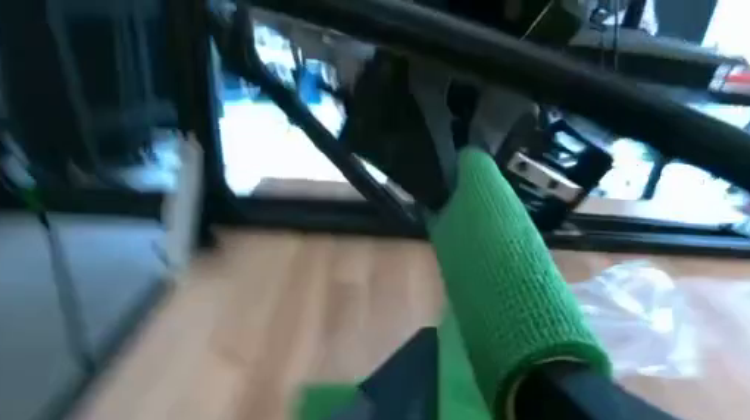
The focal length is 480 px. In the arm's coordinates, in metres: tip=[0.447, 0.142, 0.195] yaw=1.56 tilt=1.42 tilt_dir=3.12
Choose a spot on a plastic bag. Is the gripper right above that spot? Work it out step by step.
Plastic bag: at (633, 303)
Going straight down, the gripper lands at: (480, 345)
Offset right in the image ≈ 0.218 m
Offset up in the image ≈ 0.340 m
Image right, in the arm's axes = (cos(yaw), sin(yaw)) = (cos(1.56), sin(1.56)) = (0.011, 1.000)
Image up, in the arm's axes = (-sin(yaw), cos(yaw)) = (-1.000, 0.011)
Move = offset right * image right + offset up * image up = 0.218 * (0.011, 1.000) + 0.340 * (-1.000, 0.011) = (-0.338, 0.222) m
Target = tip + move = (0.447, 0.142) + (-0.338, 0.222) = (0.109, 0.364) m
Length of the move = sqrt((-0.338)^2 + 0.222^2) = 0.404 m
Lined up (within 0.02 m)? 0.404 >= 0.02, so no
